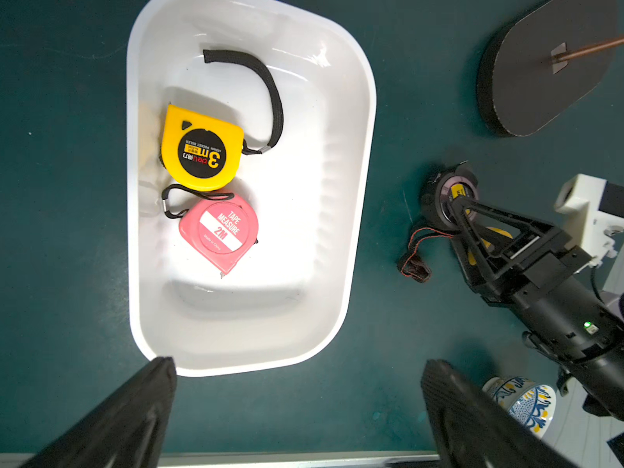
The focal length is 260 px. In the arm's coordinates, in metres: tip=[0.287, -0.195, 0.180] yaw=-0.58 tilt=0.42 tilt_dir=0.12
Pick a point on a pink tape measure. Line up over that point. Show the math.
Pink tape measure: at (219, 223)
Going straight down, the gripper lands at: (246, 255)
Error right in the picture: about -0.021 m
Error up in the picture: about 0.028 m
Picture right, in the arm's axes = (cos(yaw), sin(yaw)) = (cos(-0.58), sin(-0.58)) = (0.836, -0.548)
Picture up, in the arm's axes = (-sin(yaw), cos(yaw)) = (0.548, 0.836)
Move = error right * picture right + error up * picture up = -0.021 * (0.836, -0.548) + 0.028 * (0.548, 0.836) = (-0.002, 0.035) m
Target = tip + move = (0.287, -0.195) + (-0.002, 0.035) = (0.285, -0.160) m
Distance to move = sqrt((-0.002)^2 + 0.035^2) = 0.035 m
Lined up already (within 0.02 m)? 0.035 >= 0.02, so no
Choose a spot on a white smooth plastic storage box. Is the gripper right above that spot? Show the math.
White smooth plastic storage box: at (258, 319)
Going straight down, the gripper lands at: (246, 255)
Error right in the picture: about 0.009 m
Error up in the picture: about -0.066 m
Picture right, in the arm's axes = (cos(yaw), sin(yaw)) = (cos(-0.58), sin(-0.58)) = (0.836, -0.548)
Picture up, in the arm's axes = (-sin(yaw), cos(yaw)) = (0.548, 0.836)
Move = error right * picture right + error up * picture up = 0.009 * (0.836, -0.548) + (-0.066) * (0.548, 0.836) = (-0.029, -0.060) m
Target = tip + move = (0.287, -0.195) + (-0.029, -0.060) = (0.258, -0.255) m
Distance to move = sqrt((-0.029)^2 + (-0.060)^2) = 0.067 m
Lined up (within 0.02 m)? 0.067 >= 0.02, so no
